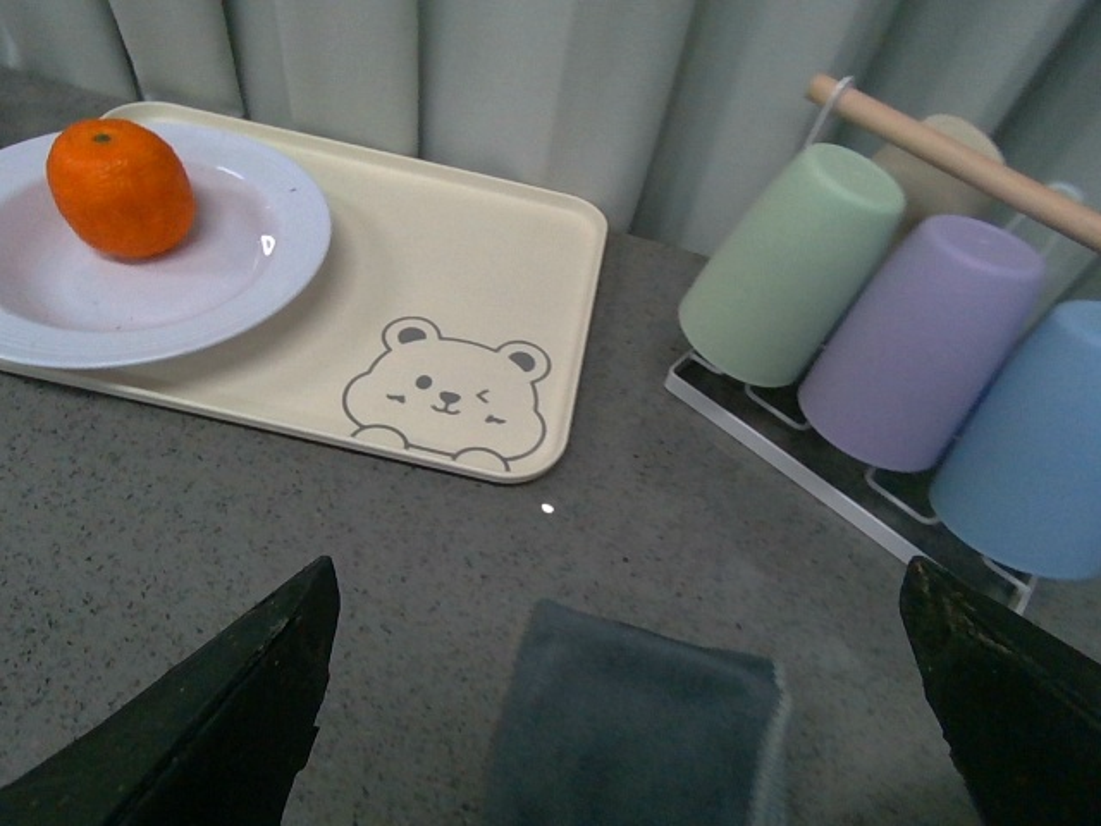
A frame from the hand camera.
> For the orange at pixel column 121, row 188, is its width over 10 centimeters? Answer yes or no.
No
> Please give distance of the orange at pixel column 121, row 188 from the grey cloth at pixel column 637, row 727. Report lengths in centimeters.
39.0 centimeters
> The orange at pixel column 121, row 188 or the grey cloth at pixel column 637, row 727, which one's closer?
The grey cloth
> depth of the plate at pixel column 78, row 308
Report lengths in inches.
15.5 inches
